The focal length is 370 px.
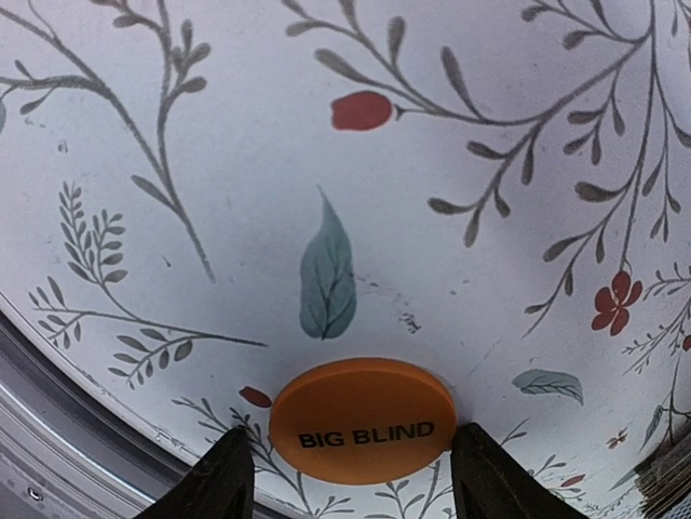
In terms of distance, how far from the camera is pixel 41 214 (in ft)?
0.216

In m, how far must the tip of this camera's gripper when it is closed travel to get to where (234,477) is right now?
0.033

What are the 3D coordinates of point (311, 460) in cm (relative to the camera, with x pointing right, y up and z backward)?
(-1.0, -5.6, -9.0)

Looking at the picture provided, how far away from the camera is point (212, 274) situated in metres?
0.072

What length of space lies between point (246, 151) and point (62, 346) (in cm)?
7.9

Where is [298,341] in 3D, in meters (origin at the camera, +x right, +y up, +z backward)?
(-0.011, -0.018, -0.078)

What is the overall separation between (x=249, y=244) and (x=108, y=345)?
5.1cm

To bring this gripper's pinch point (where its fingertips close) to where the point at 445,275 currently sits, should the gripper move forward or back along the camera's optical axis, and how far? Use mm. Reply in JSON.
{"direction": "back", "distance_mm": 21}

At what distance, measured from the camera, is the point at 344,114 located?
60mm

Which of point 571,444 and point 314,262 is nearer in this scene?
point 314,262

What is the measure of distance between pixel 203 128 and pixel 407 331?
58mm

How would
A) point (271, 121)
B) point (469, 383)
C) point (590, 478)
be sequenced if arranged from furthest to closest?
point (590, 478), point (469, 383), point (271, 121)

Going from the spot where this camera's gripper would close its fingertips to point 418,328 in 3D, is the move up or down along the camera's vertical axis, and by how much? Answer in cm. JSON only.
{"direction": "up", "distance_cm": 3.7}

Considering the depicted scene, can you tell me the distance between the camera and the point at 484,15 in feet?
0.172

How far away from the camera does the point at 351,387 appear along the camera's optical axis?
0.080m

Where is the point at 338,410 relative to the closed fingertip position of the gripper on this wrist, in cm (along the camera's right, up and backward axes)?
(-0.3, 1.6, 1.1)

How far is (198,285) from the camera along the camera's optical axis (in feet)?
0.240

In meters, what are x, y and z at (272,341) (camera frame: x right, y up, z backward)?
(-0.016, -0.018, -0.079)

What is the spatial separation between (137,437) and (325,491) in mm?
80

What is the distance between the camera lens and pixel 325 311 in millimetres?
76

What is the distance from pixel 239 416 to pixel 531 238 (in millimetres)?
83

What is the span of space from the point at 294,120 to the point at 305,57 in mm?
11

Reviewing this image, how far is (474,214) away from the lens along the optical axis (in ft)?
0.221

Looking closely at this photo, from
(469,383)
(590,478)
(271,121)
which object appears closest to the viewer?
(271,121)

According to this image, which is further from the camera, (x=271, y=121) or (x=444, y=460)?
(x=444, y=460)

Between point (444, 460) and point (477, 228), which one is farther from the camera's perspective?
point (444, 460)

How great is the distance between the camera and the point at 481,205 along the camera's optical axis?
6.7cm
